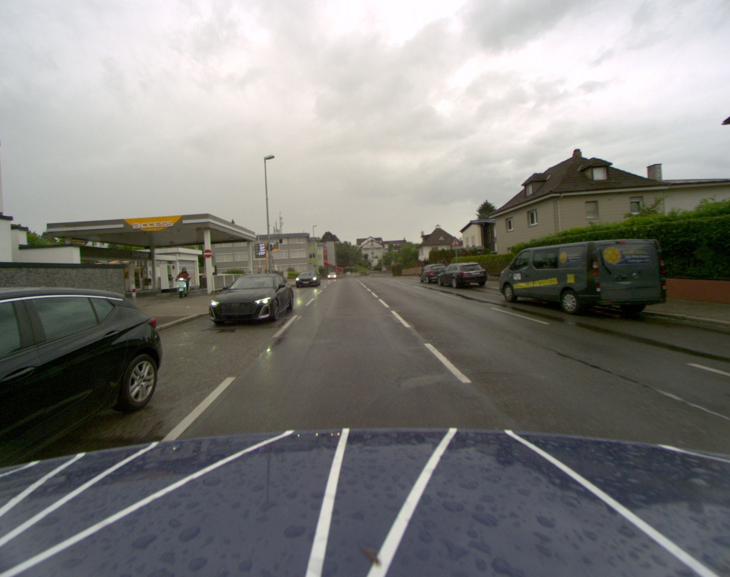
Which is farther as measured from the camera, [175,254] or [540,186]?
[175,254]

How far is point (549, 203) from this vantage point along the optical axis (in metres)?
25.2

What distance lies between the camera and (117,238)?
2240 cm

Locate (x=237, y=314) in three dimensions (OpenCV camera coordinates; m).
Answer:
(-3.51, 0.70, 8.43)

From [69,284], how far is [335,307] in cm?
895

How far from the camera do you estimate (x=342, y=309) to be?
12.4 m

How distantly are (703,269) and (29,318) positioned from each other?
47.4ft

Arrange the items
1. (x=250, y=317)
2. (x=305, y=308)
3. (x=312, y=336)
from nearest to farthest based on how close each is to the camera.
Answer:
1. (x=312, y=336)
2. (x=250, y=317)
3. (x=305, y=308)

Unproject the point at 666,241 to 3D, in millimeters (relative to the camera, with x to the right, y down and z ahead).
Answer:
(9135, -1447, 10220)

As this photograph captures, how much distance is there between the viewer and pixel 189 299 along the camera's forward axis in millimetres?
17754

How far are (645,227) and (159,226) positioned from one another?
80.6ft

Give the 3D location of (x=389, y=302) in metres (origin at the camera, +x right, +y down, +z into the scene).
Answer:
(1.06, 0.60, 14.69)

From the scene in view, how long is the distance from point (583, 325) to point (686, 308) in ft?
13.1

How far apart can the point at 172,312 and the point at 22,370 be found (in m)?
10.9

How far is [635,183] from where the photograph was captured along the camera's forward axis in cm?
2495

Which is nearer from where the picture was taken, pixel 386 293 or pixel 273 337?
pixel 273 337

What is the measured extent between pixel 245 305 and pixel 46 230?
20.6 meters

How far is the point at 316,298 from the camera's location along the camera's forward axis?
17.2m

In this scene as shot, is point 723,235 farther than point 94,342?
Yes

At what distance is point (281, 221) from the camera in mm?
73264

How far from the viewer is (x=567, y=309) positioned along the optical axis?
29.9 ft

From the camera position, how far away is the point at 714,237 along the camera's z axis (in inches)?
350

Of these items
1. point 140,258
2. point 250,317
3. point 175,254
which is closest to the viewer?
point 250,317
